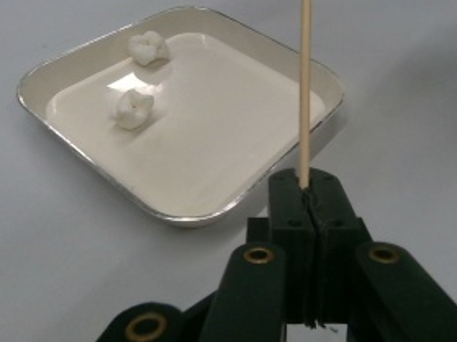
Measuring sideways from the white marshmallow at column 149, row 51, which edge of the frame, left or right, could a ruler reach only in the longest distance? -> right
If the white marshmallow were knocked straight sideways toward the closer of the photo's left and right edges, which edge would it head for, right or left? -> left
